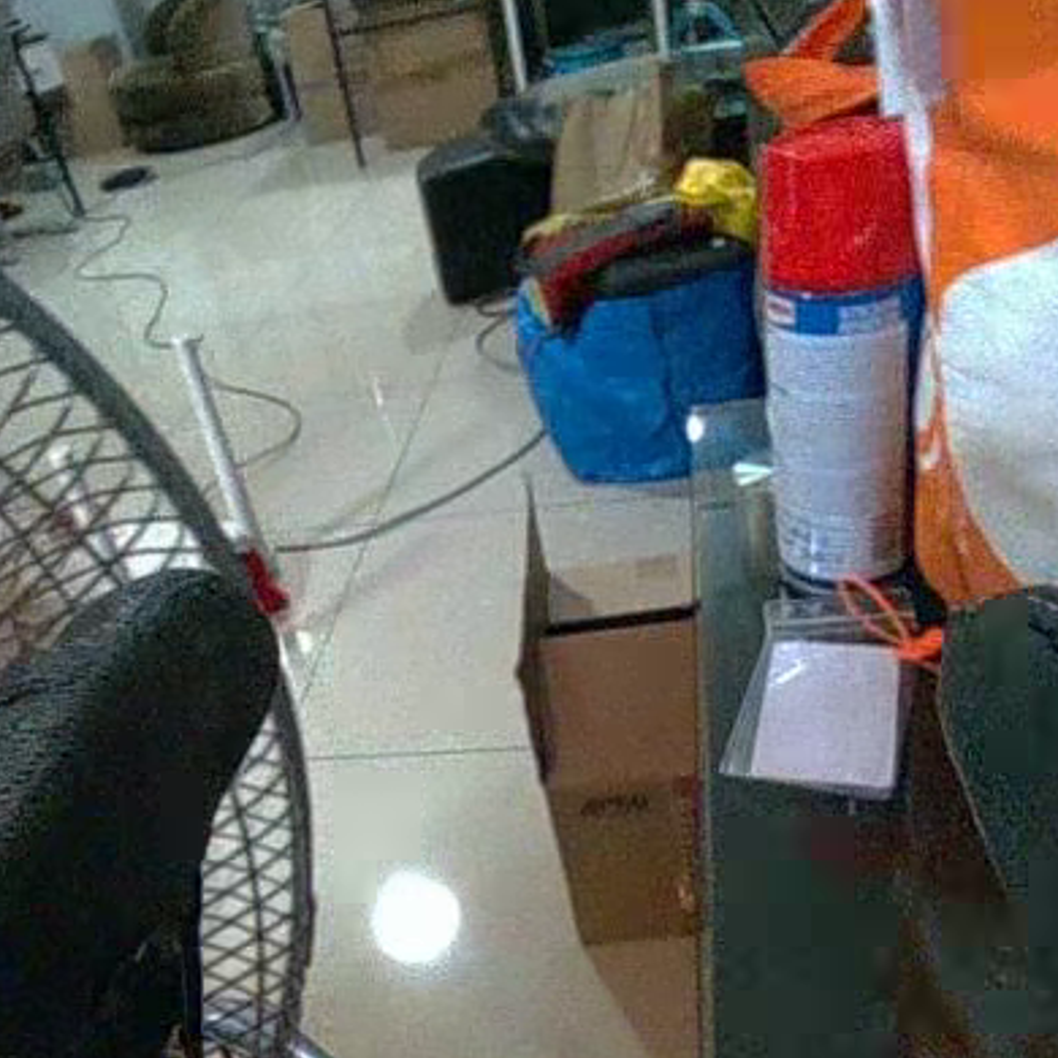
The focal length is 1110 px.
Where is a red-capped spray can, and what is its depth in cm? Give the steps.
Pixel: (842, 283)
Edges: (838, 120), (847, 573)
Size in the image = sqrt((847 - 838)**2 + (573 - 120)**2) = 453 px
Actual size ~ 19.7 cm
Depth = focal length * actual size / size in the image = 1110 * 19.7 / 453 = 48.3 cm
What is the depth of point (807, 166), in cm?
42.7
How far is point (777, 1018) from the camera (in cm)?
36.2
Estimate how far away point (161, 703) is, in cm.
8.1
